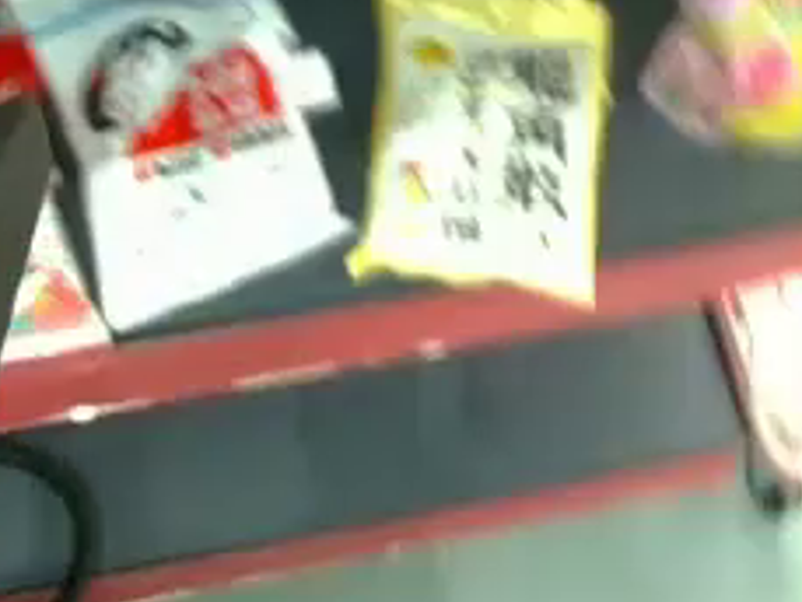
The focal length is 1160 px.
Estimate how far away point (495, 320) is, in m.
0.644
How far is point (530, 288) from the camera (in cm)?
63.3
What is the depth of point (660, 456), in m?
1.027
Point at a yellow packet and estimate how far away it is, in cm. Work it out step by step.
Location: (495, 54)
Endpoints: (375, 124), (601, 153)
Apparent size = √((601 - 375)² + (153 - 124)²) = 228 px
Actual size ≈ 12.8 cm
Distance = focal length · actual size / apparent size = 1160 · 12.8 / 228 = 65.1 cm
